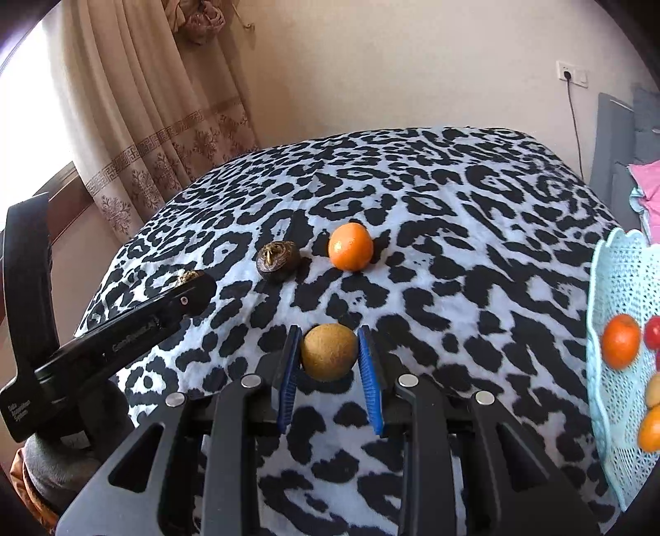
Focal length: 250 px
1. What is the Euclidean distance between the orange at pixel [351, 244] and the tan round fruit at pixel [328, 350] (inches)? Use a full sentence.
Taking depth into account, the orange at pixel [351, 244] and the tan round fruit at pixel [328, 350] are 4.2 inches apart.
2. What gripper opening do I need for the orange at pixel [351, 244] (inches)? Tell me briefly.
Width-wise, the orange at pixel [351, 244] comes in at 1.4 inches.
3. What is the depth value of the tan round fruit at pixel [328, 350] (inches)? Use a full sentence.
The camera sees the tan round fruit at pixel [328, 350] at a depth of 4.2 inches.
